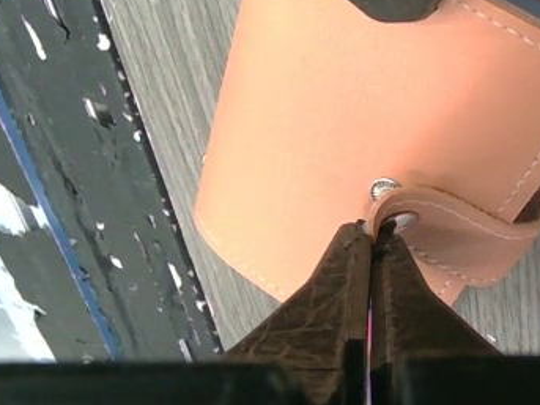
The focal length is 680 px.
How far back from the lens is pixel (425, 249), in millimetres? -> 145 mm
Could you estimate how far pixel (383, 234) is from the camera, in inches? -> 5.5 in
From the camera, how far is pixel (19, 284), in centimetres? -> 31.8 cm
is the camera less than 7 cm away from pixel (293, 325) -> no
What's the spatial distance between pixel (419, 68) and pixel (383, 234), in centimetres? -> 3.5 cm
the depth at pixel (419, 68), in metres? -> 0.122 m
